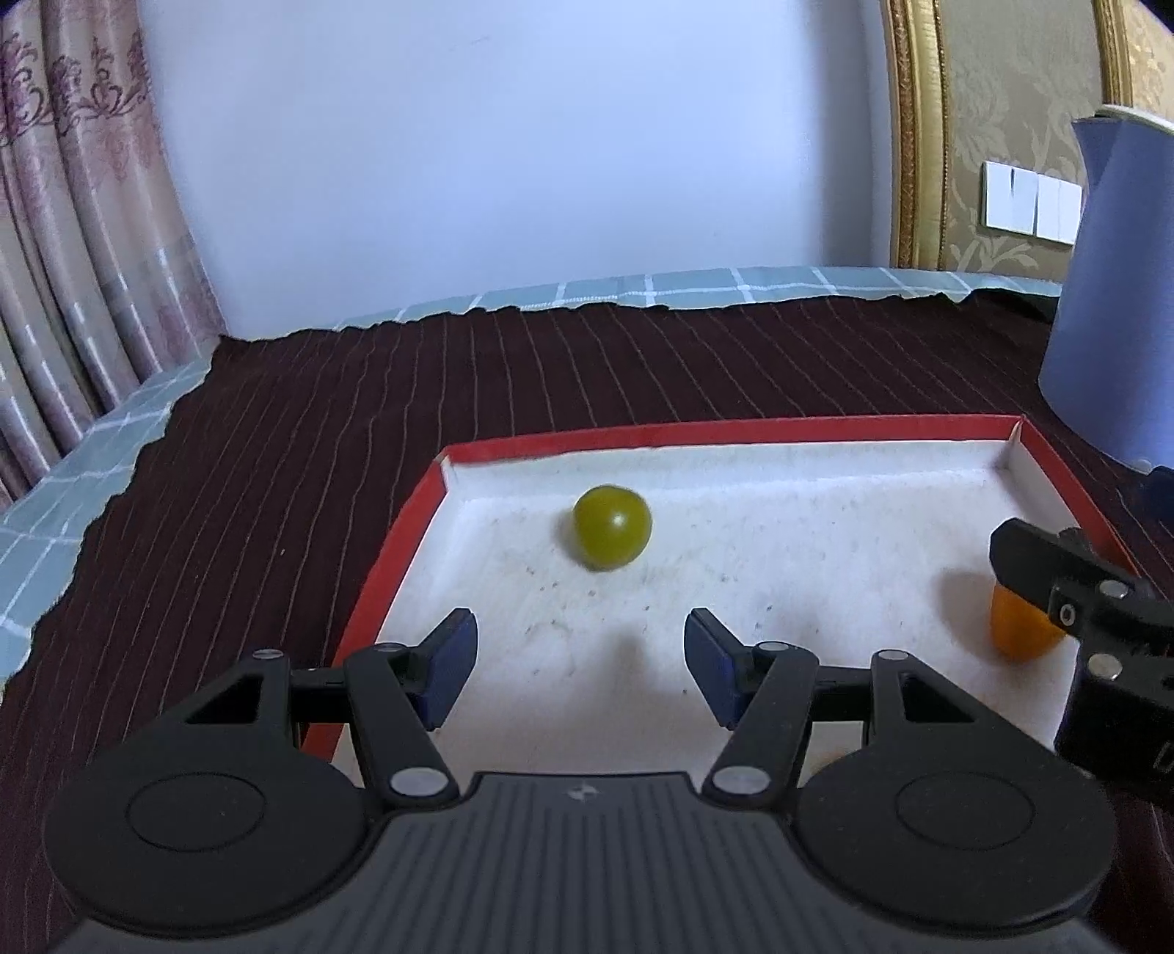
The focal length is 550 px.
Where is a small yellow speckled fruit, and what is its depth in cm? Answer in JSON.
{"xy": [613, 518], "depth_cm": 21.8}
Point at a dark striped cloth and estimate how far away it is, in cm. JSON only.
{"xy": [242, 538], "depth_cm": 28.6}
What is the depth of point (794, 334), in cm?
38.4
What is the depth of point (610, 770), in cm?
16.5
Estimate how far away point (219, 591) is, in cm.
25.2
